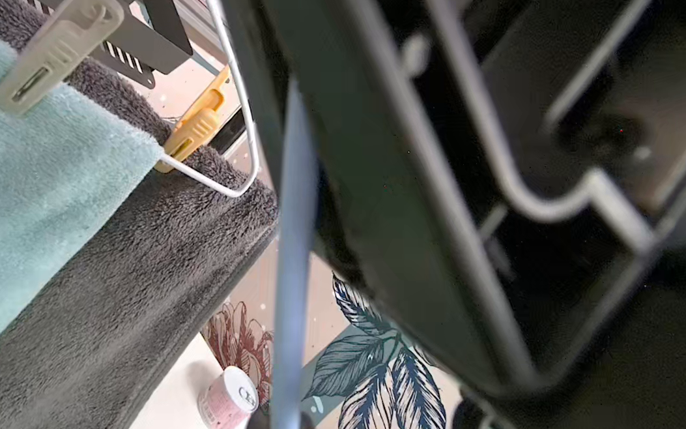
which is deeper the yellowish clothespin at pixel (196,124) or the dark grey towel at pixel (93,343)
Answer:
My answer is the dark grey towel.
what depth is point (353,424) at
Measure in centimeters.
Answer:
About 80.1 centimeters.
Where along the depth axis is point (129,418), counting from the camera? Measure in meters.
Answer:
I'd say 0.319 meters.
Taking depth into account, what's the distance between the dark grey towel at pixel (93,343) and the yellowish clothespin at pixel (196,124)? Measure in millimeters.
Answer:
approx 155 millimeters
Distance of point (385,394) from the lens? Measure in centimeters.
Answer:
78.5 centimeters from the camera.
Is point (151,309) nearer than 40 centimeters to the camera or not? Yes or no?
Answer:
yes
